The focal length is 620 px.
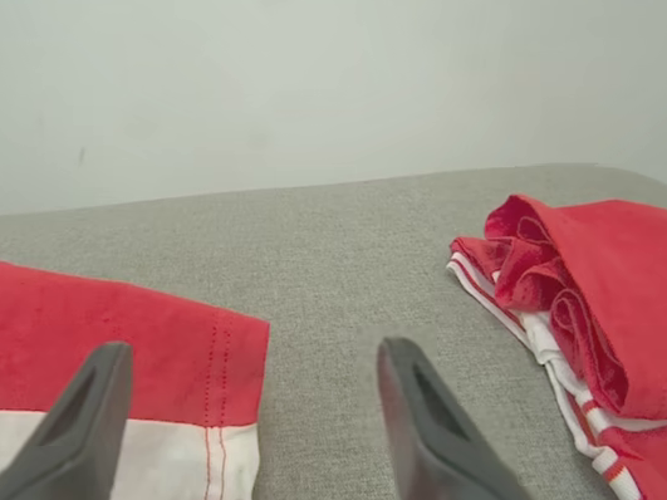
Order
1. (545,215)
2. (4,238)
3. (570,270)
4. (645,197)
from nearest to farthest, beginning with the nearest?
1. (570,270)
2. (545,215)
3. (4,238)
4. (645,197)

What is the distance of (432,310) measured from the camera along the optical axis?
1.006 feet

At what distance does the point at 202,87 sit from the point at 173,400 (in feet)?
1.532

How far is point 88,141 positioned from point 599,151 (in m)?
0.527

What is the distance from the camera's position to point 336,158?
658mm

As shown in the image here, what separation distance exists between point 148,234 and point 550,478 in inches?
11.20

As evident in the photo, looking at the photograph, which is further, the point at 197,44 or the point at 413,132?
the point at 413,132

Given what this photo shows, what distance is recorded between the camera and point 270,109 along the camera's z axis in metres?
0.630

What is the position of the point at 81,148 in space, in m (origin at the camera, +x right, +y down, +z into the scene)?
(-0.253, -0.102, 0.618)

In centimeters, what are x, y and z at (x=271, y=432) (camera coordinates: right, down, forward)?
(-2.4, 7.1, 23.3)

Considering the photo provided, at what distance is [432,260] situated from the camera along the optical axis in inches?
13.92

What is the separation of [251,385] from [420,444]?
0.126 metres

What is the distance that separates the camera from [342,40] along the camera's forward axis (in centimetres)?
61.6

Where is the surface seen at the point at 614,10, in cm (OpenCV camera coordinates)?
(26.4, -22.3, 64.0)

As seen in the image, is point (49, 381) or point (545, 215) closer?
point (49, 381)

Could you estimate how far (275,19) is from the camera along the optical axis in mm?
601

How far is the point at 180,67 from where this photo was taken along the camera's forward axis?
603 mm

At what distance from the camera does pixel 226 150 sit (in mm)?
638

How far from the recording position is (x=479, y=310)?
30.5 cm

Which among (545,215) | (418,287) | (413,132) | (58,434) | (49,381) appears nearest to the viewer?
(58,434)

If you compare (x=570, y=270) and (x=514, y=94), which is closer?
(x=570, y=270)

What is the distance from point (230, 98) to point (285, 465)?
46.8 centimetres

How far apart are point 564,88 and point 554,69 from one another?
0.022 meters
